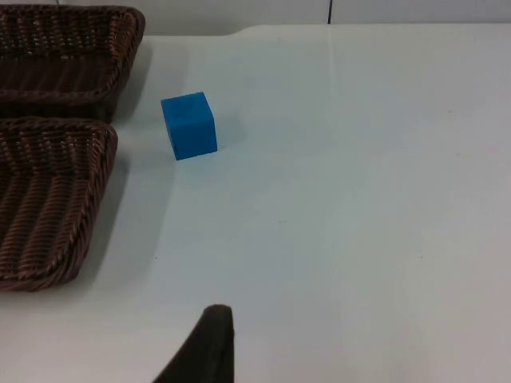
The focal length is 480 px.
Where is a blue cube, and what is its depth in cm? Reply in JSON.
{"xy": [189, 125], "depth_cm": 51.4}
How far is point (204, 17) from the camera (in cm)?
72.0
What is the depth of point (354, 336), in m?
0.407
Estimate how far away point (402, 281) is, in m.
0.440
